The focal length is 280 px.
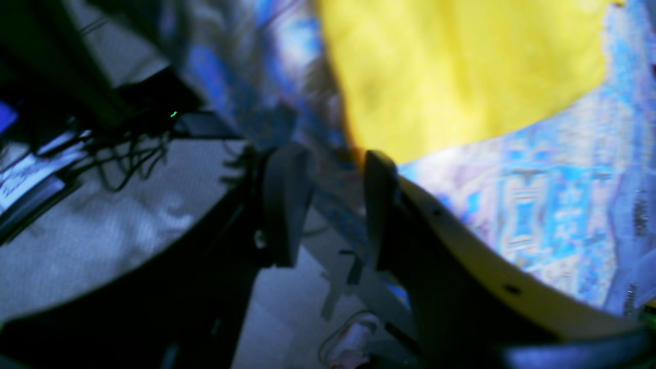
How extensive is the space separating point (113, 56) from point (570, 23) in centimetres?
86.5

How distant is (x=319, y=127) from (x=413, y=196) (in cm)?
6.3

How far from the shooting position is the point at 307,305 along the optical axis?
1013 mm

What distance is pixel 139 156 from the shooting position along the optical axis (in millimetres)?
703

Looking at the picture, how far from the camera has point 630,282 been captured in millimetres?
386

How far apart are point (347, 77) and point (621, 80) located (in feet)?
1.391

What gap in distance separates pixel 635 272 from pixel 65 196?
3.509 ft

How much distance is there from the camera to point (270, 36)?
0.114m

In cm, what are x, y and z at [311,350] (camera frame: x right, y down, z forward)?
(-6.4, 61.3, 103.4)

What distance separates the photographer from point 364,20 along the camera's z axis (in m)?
0.127

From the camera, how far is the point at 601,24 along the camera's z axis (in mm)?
289

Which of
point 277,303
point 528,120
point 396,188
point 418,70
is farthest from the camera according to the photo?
point 277,303

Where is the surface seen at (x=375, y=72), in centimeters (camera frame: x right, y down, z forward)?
(2.2, -5.2, 13.0)

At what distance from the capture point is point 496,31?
0.184 metres

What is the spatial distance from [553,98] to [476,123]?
0.352 feet

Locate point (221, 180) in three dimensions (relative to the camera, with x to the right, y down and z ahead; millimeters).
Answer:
(-308, -11, 810)

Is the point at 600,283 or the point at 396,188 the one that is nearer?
the point at 396,188

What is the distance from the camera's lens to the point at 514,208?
8.75 inches

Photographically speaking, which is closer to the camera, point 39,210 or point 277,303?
point 39,210

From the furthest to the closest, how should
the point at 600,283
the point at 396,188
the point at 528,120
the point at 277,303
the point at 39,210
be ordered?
the point at 277,303 → the point at 39,210 → the point at 600,283 → the point at 528,120 → the point at 396,188

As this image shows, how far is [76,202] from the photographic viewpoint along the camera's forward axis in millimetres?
649

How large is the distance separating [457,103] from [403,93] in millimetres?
49

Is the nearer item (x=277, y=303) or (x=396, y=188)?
(x=396, y=188)
